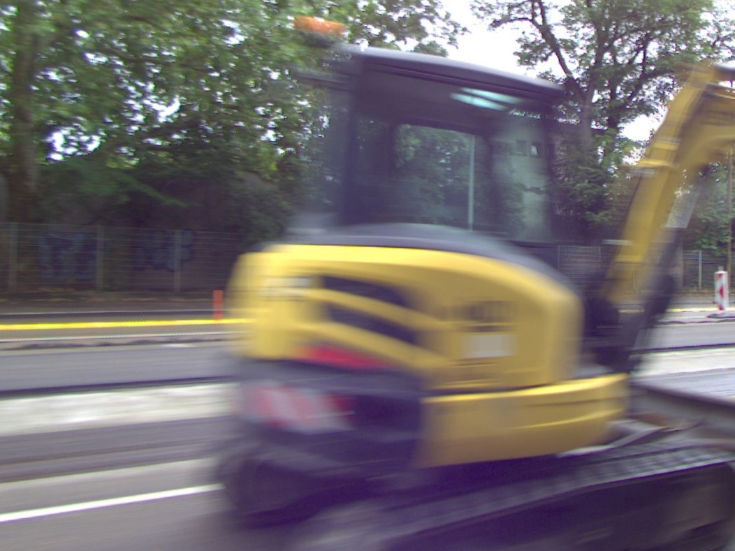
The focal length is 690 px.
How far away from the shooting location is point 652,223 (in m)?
4.08

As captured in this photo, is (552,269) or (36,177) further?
(36,177)

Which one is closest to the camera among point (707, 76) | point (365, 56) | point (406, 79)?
point (365, 56)

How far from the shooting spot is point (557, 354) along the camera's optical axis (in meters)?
3.11

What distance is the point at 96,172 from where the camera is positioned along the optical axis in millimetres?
22676

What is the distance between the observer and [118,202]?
25447mm

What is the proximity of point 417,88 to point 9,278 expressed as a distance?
908 inches

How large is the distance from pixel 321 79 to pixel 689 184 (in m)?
2.54

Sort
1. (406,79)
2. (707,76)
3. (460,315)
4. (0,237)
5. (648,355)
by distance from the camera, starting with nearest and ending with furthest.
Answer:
1. (460,315)
2. (406,79)
3. (648,355)
4. (707,76)
5. (0,237)

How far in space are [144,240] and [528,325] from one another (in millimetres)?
26984

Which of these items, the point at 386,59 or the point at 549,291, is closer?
the point at 549,291

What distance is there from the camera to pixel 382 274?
287cm

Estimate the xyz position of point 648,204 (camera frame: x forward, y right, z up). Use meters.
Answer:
(4.08, 1.75, 0.42)

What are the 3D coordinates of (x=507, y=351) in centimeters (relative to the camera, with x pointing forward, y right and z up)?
(297, 62, -32)

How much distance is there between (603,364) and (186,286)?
24.6 m

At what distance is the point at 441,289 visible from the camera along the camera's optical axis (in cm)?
287

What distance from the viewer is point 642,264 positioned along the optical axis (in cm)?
412

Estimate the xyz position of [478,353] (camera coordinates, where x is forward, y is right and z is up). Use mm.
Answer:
(2894, 478, -318)

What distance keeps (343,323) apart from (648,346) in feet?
6.89

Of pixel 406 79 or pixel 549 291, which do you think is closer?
pixel 549 291

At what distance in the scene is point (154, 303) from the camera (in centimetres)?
2205

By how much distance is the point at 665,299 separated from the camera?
4066 millimetres

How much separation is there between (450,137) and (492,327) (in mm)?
1087
